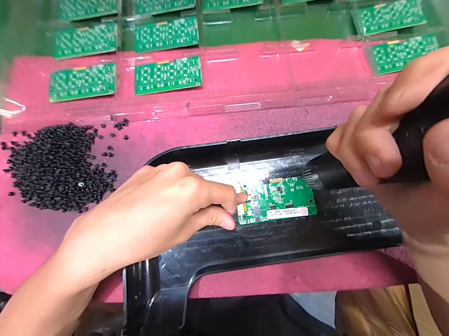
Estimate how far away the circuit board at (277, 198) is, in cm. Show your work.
Endpoints: (237, 207), (314, 196)
True size ~ 9.4 cm
Apparent size = sqrt((314 - 237)**2 + (207 - 196)**2) = 78 px
Focal length ~ 190 px
Depth = focal length * true size / apparent size = 190 * 9.4 / 78 = 22.9 cm
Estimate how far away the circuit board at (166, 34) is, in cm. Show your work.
Endpoints: (133, 40), (197, 30)
True size ~ 9.6 cm
Apparent size = sqrt((197 - 133)**2 + (40 - 30)**2) = 65 px
Depth = focal length * true size / apparent size = 190 * 9.6 / 65 = 28.1 cm
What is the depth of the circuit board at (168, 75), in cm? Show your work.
Endpoints: (134, 81), (201, 70)
True size ~ 9.5 cm
Apparent size = sqrt((201 - 134)**2 + (81 - 70)**2) = 68 px
Depth = focal length * true size / apparent size = 190 * 9.5 / 68 = 26.5 cm
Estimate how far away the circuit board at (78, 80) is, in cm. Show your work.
Endpoints: (49, 87), (115, 77)
True size ~ 9.3 cm
Apparent size = sqrt((115 - 49)**2 + (87 - 77)**2) = 67 px
Depth = focal length * true size / apparent size = 190 * 9.3 / 67 = 26.4 cm
